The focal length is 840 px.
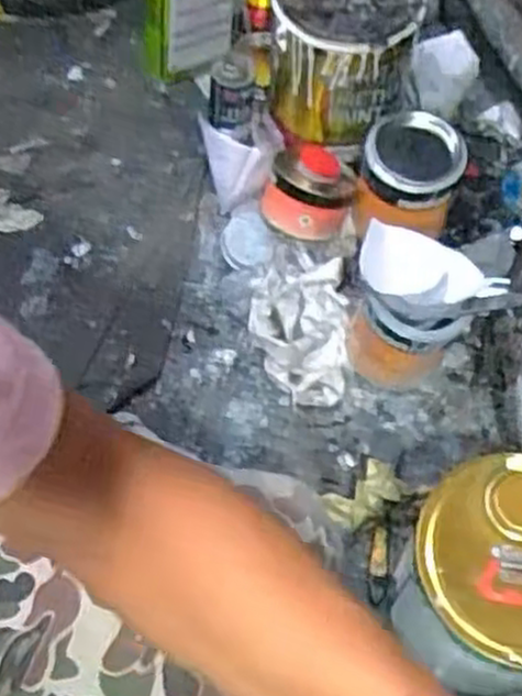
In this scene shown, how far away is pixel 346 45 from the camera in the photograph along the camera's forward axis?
2.889 ft

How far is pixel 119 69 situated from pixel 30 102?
0.411 ft

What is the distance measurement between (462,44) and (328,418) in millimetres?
527

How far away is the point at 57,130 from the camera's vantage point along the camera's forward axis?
107.9 centimetres

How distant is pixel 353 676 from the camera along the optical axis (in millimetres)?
328

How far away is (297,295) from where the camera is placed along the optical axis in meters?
0.938

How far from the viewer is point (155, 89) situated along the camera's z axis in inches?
43.86

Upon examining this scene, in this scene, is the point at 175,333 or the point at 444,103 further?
the point at 444,103

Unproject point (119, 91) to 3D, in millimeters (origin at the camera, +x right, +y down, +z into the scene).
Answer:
(-185, -334, 1107)

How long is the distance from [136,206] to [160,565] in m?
0.725

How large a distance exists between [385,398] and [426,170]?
262 mm

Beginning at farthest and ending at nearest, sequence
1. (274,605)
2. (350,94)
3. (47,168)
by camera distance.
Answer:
1. (47,168)
2. (350,94)
3. (274,605)

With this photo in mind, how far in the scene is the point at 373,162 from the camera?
91.3 centimetres

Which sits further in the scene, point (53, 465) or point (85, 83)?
point (85, 83)

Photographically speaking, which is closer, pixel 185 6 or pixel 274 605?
pixel 274 605

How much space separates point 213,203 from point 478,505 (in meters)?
0.516

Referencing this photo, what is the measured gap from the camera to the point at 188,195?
1033 millimetres

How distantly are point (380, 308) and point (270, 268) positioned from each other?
0.520ft

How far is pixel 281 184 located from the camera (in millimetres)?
948

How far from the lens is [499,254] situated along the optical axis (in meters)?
1.021

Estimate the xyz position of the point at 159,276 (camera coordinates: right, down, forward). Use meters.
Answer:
(-0.117, -0.083, 0.983)

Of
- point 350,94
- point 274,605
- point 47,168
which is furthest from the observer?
point 47,168

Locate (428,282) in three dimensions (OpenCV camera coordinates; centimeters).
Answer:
(16.7, -6.6, 83.4)
